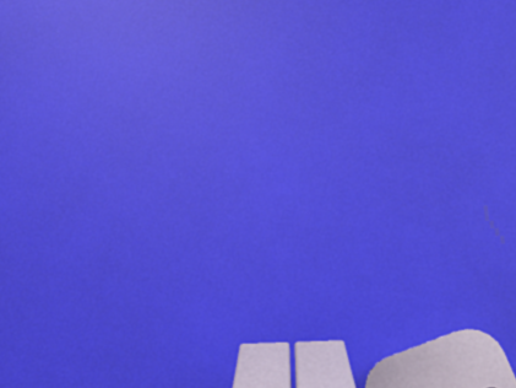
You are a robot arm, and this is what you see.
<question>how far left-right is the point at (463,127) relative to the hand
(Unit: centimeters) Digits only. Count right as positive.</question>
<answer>3</answer>
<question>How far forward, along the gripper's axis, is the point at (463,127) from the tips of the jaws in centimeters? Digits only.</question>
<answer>3</answer>
